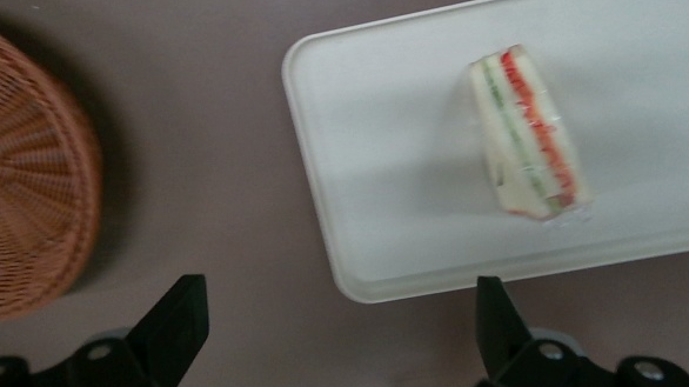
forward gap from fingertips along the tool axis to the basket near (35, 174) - 25.9 cm
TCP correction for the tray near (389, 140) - Right by 2.3 cm, up by 0.4 cm
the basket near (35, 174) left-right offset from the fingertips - Left by 30.6 cm
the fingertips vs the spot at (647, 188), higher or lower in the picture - Lower
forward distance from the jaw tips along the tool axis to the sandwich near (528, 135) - 18.9 cm
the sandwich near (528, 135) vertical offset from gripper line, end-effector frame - Up by 2.0 cm
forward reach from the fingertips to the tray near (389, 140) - 25.9 cm
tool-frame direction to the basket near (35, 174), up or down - Down
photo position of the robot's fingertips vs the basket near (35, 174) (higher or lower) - Lower
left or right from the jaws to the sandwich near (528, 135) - Right
